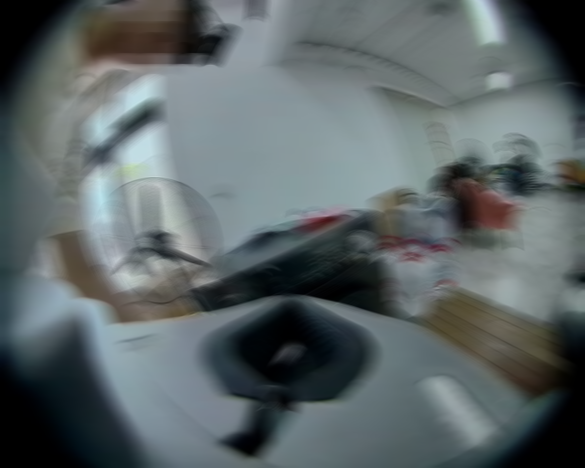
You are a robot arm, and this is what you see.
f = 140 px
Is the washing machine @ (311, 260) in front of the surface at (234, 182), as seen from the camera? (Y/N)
Y
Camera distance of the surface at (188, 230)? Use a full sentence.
Seen from the camera, the surface at (188, 230) lies at a depth of 29.2 inches.
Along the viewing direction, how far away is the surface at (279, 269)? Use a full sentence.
The depth of the surface at (279, 269) is 12.8 inches.
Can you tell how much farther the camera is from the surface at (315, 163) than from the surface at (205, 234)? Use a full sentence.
In this image, the surface at (315, 163) is behind the surface at (205, 234) by roughly 13.1 inches.
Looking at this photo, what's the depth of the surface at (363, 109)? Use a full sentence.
Looking through the camera, the surface at (363, 109) is about 44.7 inches away.
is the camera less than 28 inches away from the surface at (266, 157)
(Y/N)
N
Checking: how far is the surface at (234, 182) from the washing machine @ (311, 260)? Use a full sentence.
The Euclidean distance from the surface at (234, 182) to the washing machine @ (311, 260) measures 35.6 inches.
